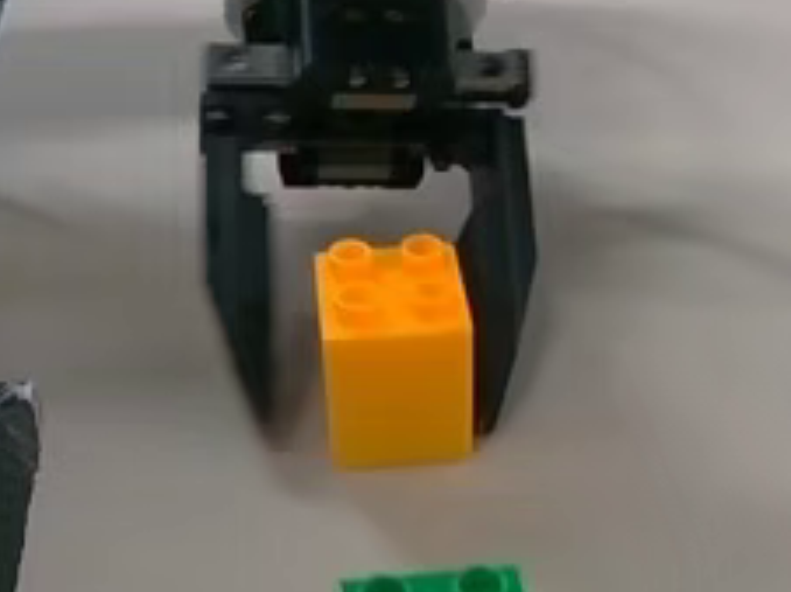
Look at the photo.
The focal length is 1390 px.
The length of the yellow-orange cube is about 45mm.
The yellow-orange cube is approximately 30mm in width.
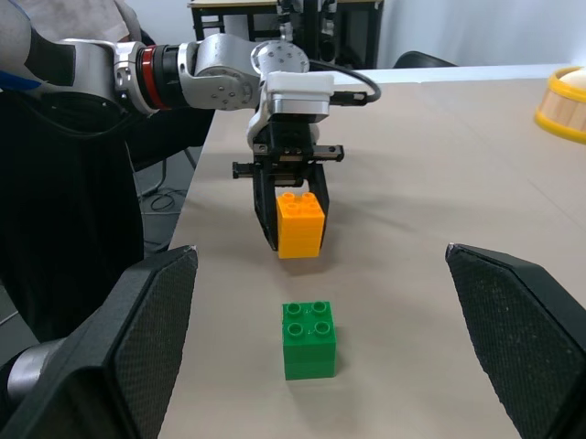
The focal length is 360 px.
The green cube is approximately 28mm in width.
